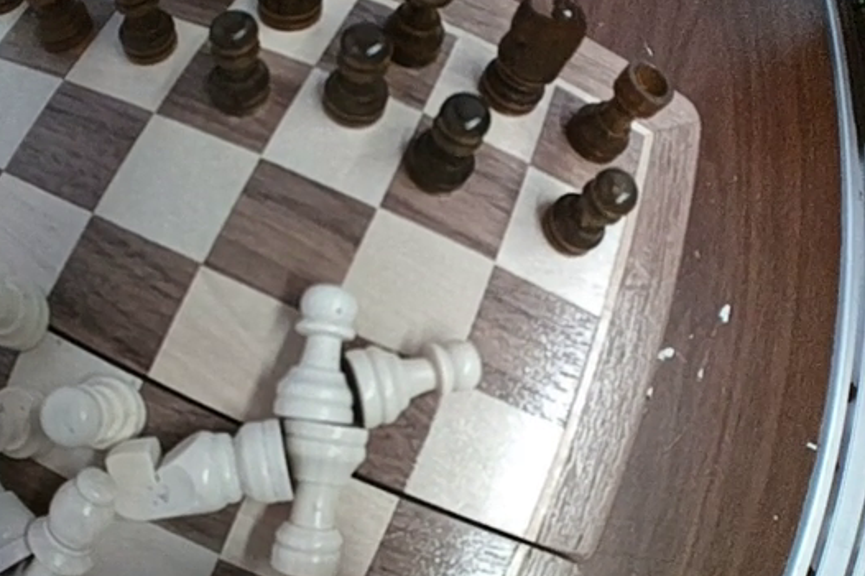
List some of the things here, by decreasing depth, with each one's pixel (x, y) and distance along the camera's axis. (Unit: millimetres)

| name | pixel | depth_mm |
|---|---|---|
| dark brown chess piece | [599, 132] | 128 |
| dark brown chess piece | [574, 224] | 121 |
| dark brown chess piece | [356, 94] | 121 |
| dark brown chess piece | [441, 158] | 119 |
| dark brown chess piece | [239, 81] | 118 |

